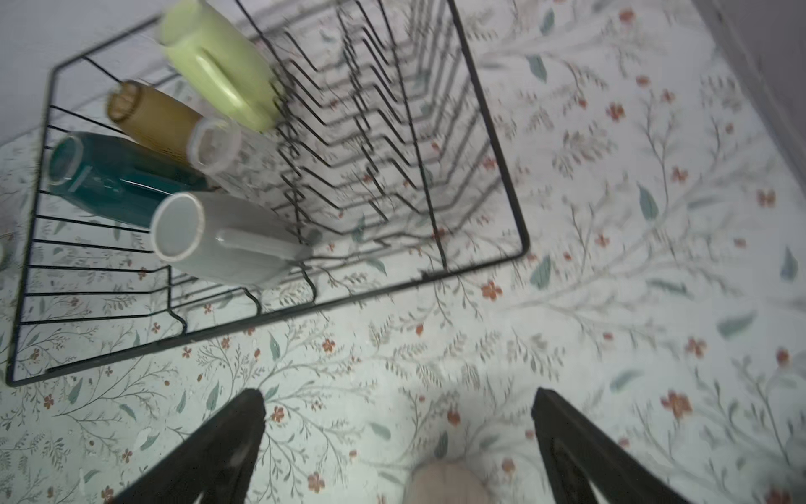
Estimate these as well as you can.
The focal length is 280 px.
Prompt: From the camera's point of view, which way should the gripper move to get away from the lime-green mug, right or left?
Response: right

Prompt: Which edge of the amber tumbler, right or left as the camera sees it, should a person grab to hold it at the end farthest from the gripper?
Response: left

